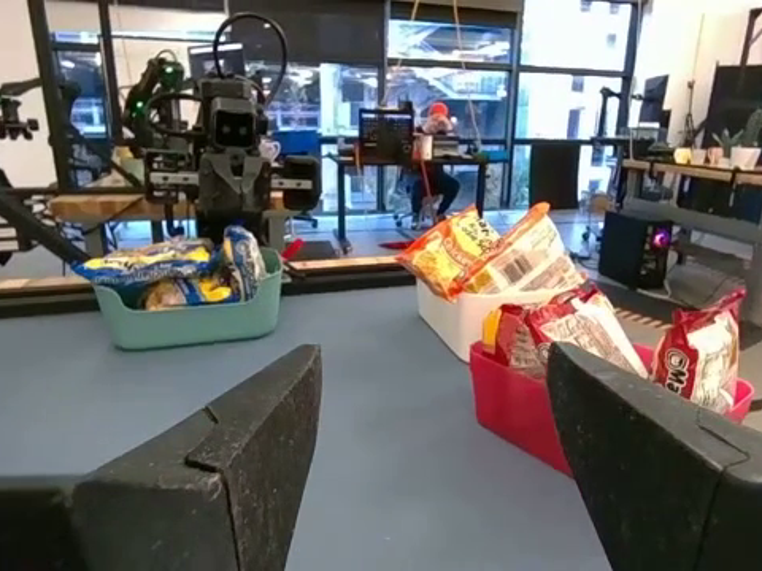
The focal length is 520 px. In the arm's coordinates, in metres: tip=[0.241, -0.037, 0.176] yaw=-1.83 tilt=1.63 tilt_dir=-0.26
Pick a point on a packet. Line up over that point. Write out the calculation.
Packet: pixel (696, 357)
Spot straight below the gripper: below the picture
Gap right in the picture ≈ 0.166 m
Gap up in the picture ≈ 0.175 m
Picture right, in the arm's axes = (cos(yaw), sin(yaw)) = (cos(-1.83), sin(-1.83)) = (-0.256, -0.967)
Picture up, in the arm's axes = (-sin(yaw), cos(yaw)) = (0.967, -0.256)
Move = gap right · picture right + gap up · picture up = 0.166 · (-0.256, -0.967) + 0.175 · (0.967, -0.256) = (0.127, -0.205) m
New position = tip + move = (0.241, -0.037) + (0.127, -0.205) = (0.368, -0.242) m
Length of the move = √(0.127² + (-0.205)²) = 0.241 m
Already lined up (within 0.02 m)? 0.241 ≥ 0.02, so no
